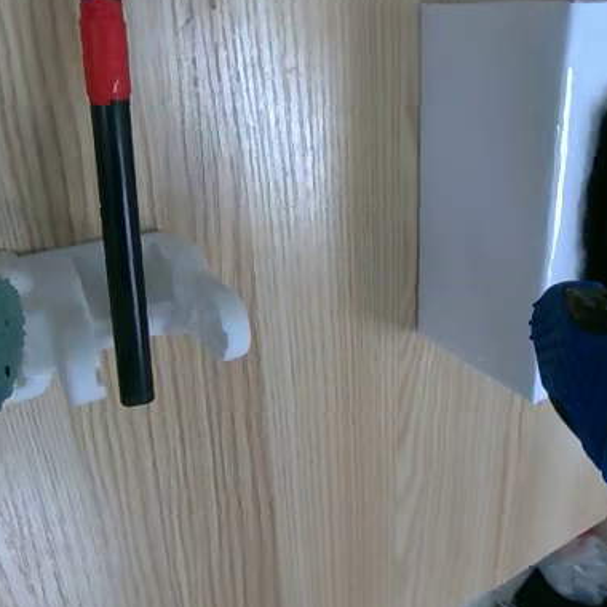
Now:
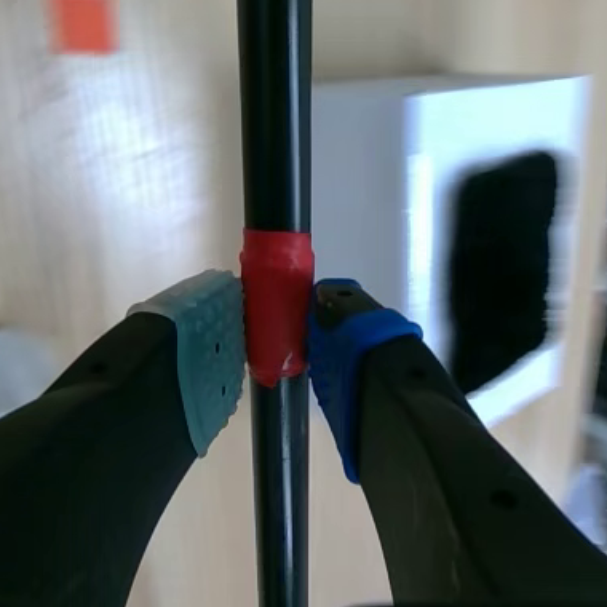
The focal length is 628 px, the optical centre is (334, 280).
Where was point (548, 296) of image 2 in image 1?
out of view
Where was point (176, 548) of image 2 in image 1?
[297, 462]
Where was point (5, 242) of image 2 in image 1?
[160, 150]
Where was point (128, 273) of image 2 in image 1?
[269, 188]
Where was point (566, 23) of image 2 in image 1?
out of view
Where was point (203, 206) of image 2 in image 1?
[342, 126]
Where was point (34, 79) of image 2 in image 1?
out of view
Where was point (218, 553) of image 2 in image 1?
[335, 472]
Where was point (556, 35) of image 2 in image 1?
out of view
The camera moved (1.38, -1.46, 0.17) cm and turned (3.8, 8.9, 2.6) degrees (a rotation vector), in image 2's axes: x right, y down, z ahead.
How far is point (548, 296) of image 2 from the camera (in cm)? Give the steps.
In image 1: out of view, so can't triangulate
Estimated depth ≈ 27.0 cm
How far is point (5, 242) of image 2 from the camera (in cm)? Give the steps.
In image 1: (160, 150)
Lens distortion: small
Corrected for the turn = (160, 150) rotated by (-3.8, -8.9, -2.6) degrees = (47, 197)
Parallax in y = 197 - 242 = -45 px
Pixels from centre = 197 - 280 = -83 px
Depth = (focal length × move down - pixels from centre × move ahead) / parallax = (628 × (-1.46) - (-83) × 0.17) / (-45) = (-916.88 - (-14.11)) / (-45) = -902.77 / (-45) = 20.1 cm
